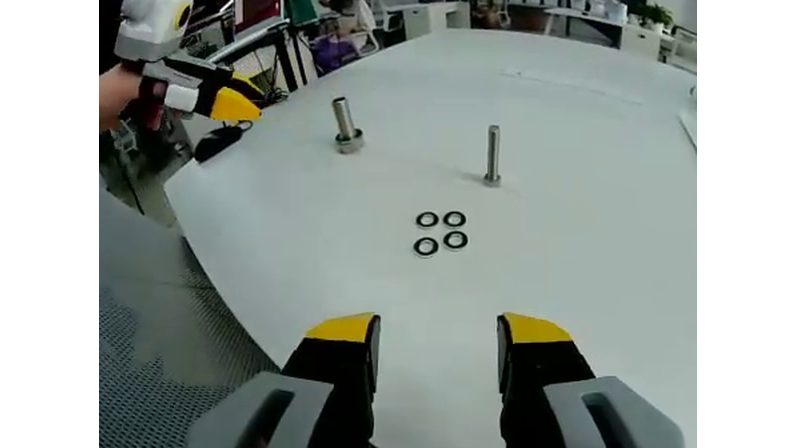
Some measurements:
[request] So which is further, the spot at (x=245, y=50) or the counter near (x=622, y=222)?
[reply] The spot at (x=245, y=50)
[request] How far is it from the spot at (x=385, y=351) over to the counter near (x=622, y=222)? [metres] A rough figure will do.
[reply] Roughly 0.22 metres
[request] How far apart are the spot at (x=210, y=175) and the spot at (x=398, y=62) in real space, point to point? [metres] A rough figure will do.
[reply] Roughly 0.52 metres
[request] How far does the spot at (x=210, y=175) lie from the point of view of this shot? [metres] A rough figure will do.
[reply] Roughly 0.39 metres
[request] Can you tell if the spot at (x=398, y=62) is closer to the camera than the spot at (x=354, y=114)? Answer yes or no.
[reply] No
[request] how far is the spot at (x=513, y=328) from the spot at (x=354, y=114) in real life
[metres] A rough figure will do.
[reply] Roughly 0.42 metres
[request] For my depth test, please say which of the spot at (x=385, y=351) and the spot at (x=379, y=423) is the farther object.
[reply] The spot at (x=385, y=351)
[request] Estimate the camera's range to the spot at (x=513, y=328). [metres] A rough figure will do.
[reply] Roughly 0.09 metres
